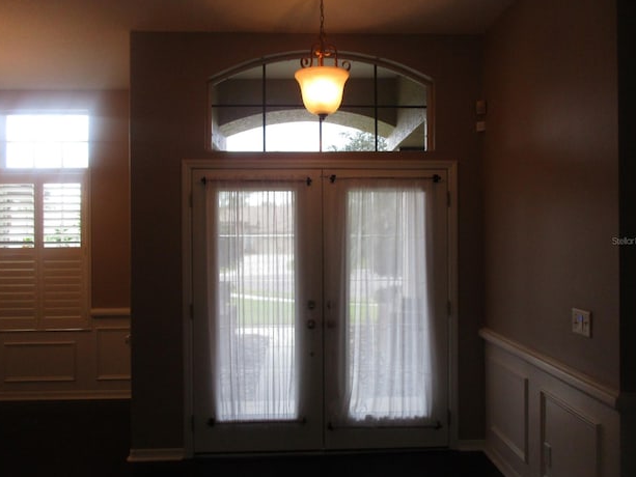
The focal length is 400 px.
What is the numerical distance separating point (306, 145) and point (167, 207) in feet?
3.57

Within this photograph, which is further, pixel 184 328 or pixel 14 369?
pixel 14 369

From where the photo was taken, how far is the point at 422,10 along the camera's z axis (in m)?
2.64

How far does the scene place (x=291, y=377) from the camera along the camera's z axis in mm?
2865

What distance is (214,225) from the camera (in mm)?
2849

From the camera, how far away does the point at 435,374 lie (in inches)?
114

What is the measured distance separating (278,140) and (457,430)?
248 centimetres

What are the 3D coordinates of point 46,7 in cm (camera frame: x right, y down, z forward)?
(-171, -145, 255)

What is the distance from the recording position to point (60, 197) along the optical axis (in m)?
3.91

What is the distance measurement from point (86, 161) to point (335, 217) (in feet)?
8.86

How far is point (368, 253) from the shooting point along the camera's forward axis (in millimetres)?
2873

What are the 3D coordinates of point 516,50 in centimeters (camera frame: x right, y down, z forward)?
(123, -117, 251)

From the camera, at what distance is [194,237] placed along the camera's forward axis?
2.86 metres

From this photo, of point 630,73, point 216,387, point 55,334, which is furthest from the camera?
point 55,334

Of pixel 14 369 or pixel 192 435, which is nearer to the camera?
pixel 192 435

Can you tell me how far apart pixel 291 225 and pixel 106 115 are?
8.13ft

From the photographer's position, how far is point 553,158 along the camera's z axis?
2142mm

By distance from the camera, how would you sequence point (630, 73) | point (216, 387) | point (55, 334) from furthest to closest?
point (55, 334) → point (216, 387) → point (630, 73)

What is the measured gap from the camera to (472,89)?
295cm

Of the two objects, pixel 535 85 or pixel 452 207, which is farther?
pixel 452 207

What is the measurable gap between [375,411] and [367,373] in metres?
0.28

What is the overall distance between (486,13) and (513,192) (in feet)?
3.97

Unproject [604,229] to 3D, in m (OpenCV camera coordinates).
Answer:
(1.27, -0.04, 1.79)
